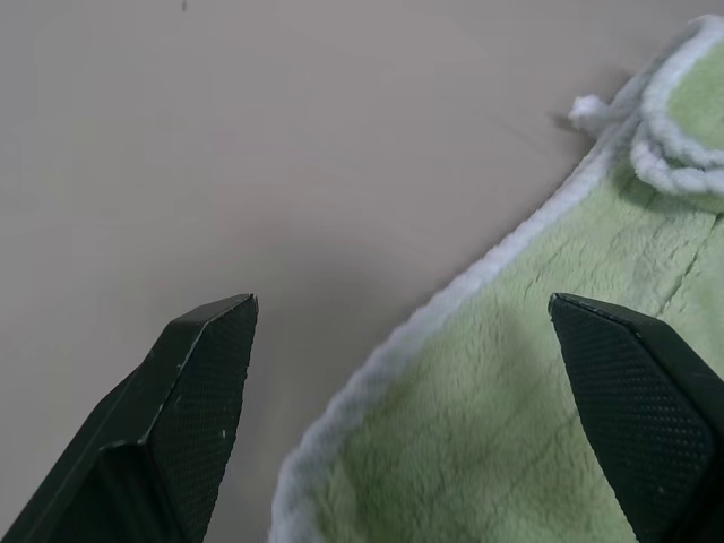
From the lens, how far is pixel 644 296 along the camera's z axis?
5.22 inches

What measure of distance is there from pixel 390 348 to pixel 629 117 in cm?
13.0

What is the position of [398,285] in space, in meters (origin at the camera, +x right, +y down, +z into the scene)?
(0.011, 0.004, 0.140)

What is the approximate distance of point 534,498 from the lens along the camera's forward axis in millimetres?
102

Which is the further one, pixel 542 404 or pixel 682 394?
pixel 542 404

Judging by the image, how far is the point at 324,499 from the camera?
91mm

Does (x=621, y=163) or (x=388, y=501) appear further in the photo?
(x=621, y=163)

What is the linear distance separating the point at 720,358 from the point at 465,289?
0.254 feet

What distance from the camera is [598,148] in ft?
0.544

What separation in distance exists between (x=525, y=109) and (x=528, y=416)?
13.6cm

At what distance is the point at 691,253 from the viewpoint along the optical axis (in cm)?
14.0

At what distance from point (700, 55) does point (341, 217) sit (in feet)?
0.438

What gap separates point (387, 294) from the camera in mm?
138

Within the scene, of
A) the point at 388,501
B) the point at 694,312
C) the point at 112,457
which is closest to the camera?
the point at 112,457

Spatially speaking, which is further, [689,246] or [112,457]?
[689,246]

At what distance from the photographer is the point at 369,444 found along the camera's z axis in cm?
10.1

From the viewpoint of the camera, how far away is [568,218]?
0.481 feet

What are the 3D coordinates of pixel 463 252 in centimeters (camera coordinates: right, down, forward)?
(3.3, -0.7, 14.8)

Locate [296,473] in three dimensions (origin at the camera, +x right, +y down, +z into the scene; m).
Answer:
(-0.014, 0.042, 0.093)

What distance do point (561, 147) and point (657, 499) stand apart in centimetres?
14.8

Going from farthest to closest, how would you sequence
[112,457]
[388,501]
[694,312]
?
[694,312] > [388,501] > [112,457]

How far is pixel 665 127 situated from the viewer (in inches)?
5.53

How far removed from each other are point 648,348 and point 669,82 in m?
0.121
